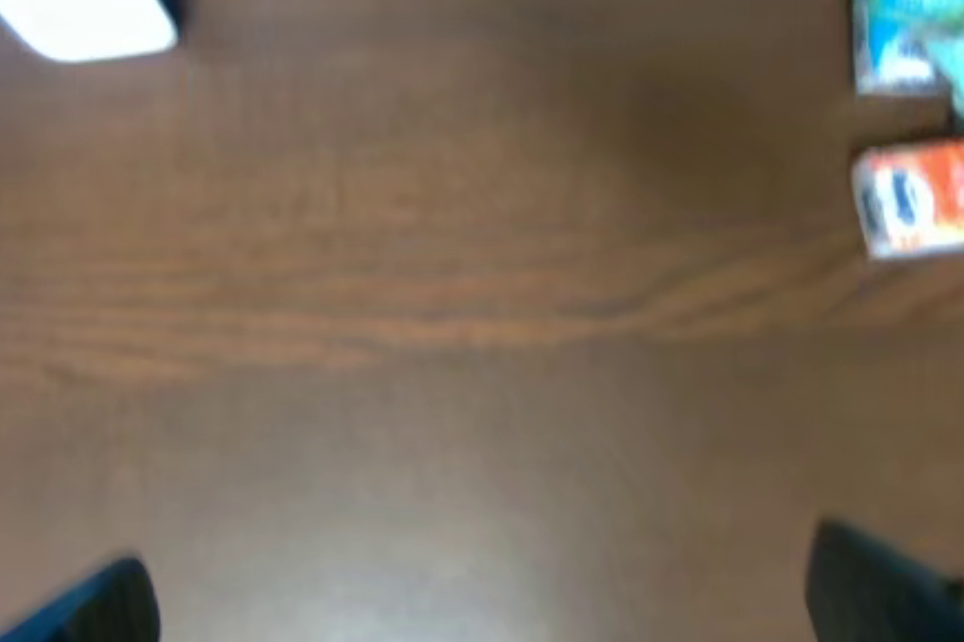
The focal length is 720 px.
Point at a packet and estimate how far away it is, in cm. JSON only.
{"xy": [938, 189], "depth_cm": 37.0}
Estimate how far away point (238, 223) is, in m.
0.426
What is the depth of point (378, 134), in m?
0.427
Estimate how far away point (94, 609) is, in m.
0.079
